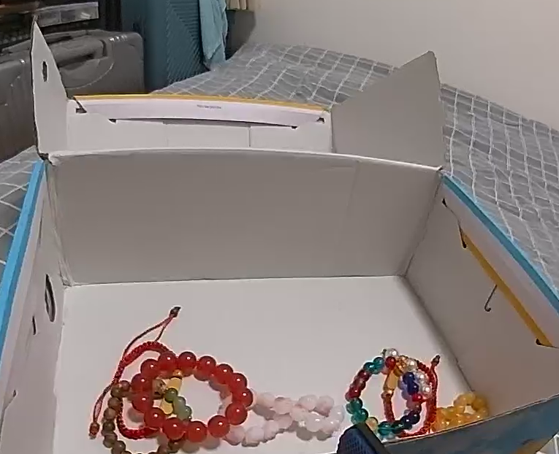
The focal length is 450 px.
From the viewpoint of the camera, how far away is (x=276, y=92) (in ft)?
3.316

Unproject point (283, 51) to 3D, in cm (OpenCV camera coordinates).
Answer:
(3.8, -51.6, 126.1)

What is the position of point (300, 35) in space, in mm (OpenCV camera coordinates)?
(97, -600, 1327)

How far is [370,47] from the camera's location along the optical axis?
1272 millimetres

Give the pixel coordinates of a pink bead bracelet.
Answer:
(291, 417)

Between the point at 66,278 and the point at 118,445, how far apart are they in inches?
6.28

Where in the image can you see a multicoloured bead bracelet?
[393,395]

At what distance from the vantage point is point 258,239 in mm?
373

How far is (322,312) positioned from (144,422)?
17.9 cm

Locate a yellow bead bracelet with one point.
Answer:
(462,409)

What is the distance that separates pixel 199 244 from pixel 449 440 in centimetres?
24.7

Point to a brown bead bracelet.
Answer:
(130, 446)

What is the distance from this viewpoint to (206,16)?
1118mm

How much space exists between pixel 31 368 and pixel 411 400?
26.1 cm

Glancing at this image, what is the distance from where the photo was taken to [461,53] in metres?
1.188

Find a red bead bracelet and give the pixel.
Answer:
(196, 398)

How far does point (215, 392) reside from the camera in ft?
0.931

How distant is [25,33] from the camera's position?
0.752 meters

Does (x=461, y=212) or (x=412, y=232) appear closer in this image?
(x=461, y=212)

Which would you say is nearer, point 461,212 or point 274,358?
point 274,358

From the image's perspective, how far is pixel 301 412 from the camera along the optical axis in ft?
0.886

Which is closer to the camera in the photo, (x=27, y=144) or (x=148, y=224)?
(x=148, y=224)
